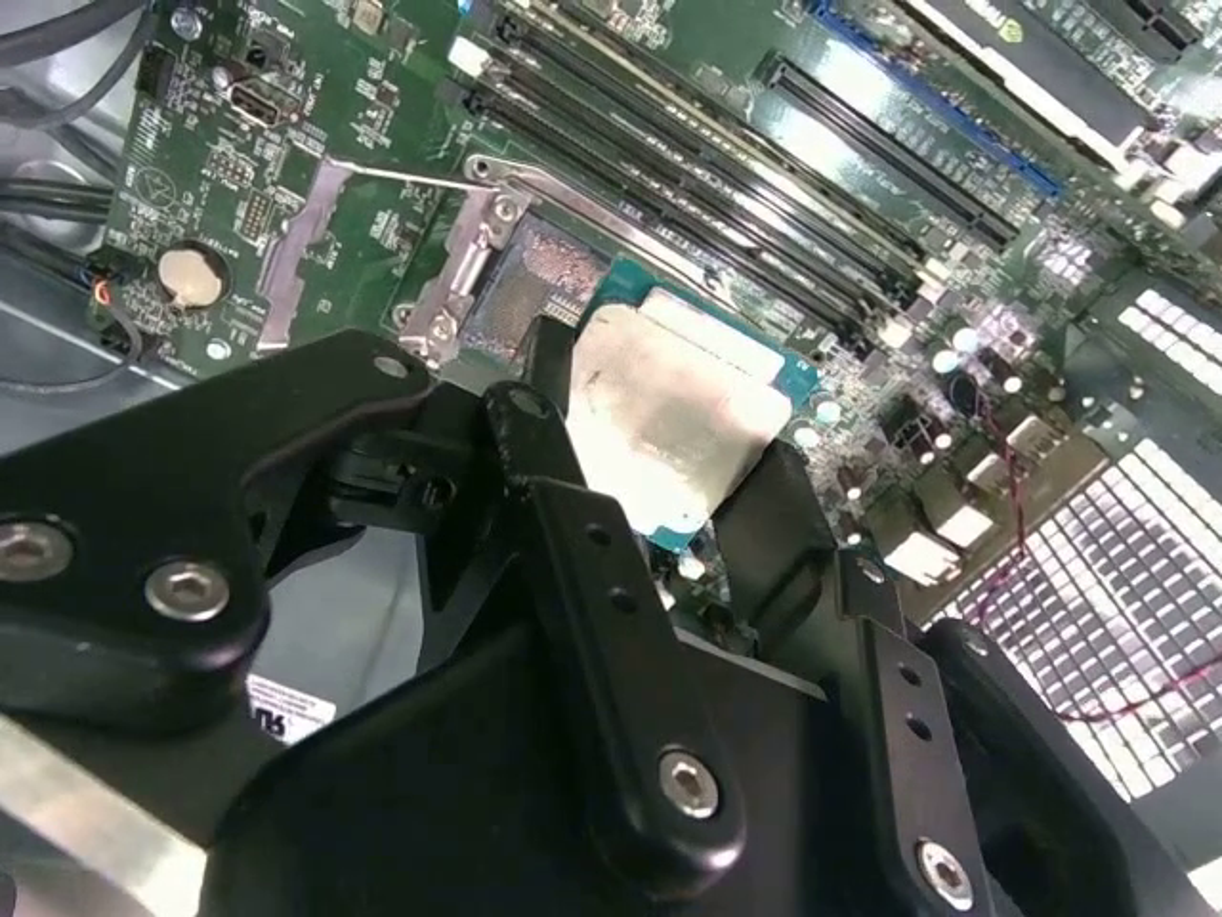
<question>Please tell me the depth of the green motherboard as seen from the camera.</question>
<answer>22.9 cm</answer>
